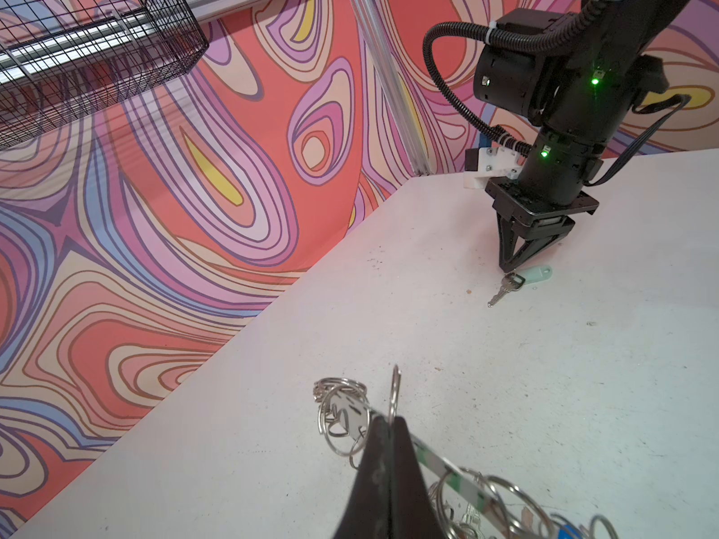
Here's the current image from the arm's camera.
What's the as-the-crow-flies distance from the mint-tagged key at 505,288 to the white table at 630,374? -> 6 inches
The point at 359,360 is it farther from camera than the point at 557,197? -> yes
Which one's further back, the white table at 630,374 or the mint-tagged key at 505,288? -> the mint-tagged key
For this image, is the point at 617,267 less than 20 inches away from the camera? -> yes
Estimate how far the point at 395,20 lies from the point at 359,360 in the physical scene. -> 27 inches
